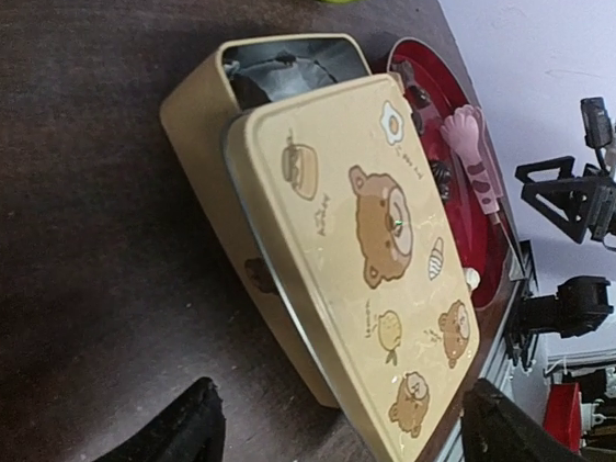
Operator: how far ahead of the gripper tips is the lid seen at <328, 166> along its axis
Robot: 2.9in ahead.
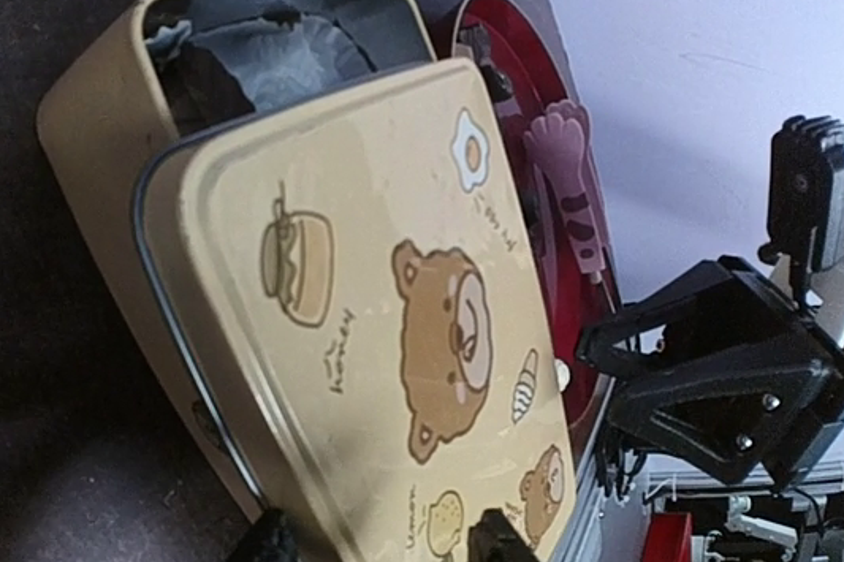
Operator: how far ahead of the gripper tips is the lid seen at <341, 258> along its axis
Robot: 1.1in ahead.
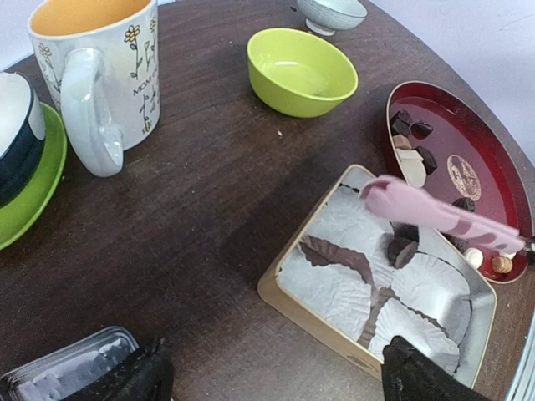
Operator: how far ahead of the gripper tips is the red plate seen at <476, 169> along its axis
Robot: 10.9in ahead.
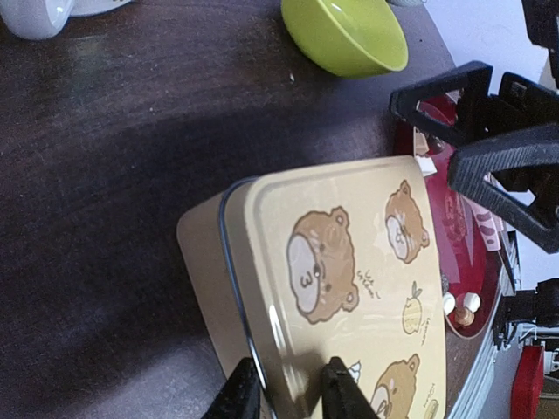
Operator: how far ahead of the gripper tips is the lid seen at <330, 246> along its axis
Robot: 1.0in ahead.
